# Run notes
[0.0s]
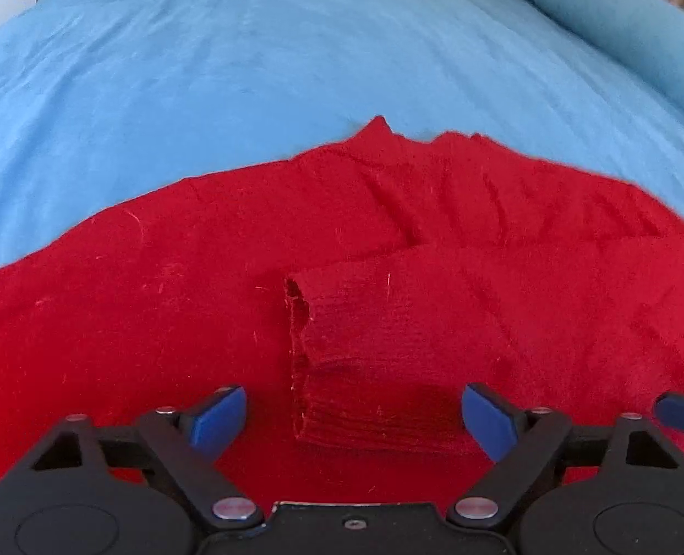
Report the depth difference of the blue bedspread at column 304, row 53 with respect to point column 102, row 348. About 7.2 inches.
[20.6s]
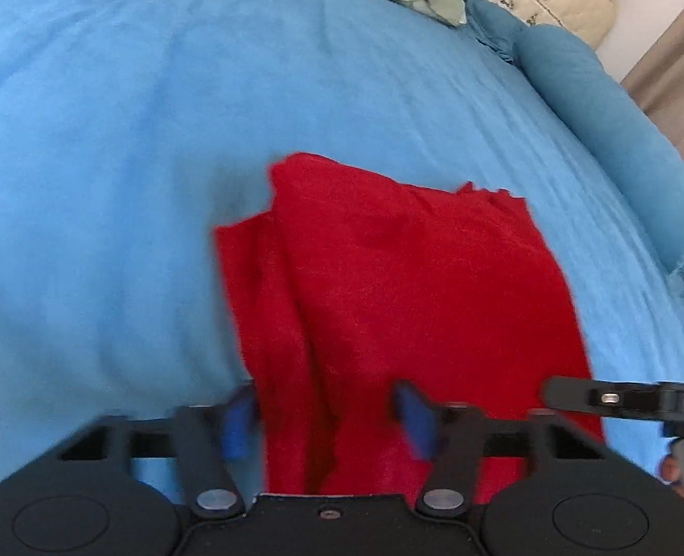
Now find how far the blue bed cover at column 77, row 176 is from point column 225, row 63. About 6.8 inches.
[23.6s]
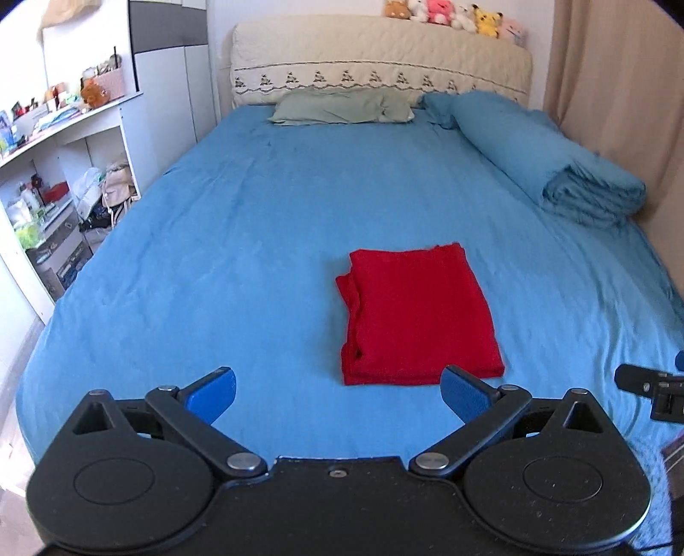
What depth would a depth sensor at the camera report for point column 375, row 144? About 41.4 inches.
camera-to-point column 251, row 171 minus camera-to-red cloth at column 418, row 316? About 15.9 inches.
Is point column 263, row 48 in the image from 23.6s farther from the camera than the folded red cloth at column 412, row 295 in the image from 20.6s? Yes.
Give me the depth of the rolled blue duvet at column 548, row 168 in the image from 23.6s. About 26.9 inches.
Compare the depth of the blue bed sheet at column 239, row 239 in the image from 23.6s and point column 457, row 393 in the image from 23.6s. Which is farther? The blue bed sheet at column 239, row 239 in the image from 23.6s.
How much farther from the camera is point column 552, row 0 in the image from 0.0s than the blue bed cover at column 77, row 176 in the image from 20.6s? 20.4 inches.
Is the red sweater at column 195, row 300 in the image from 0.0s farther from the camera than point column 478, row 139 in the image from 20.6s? No.
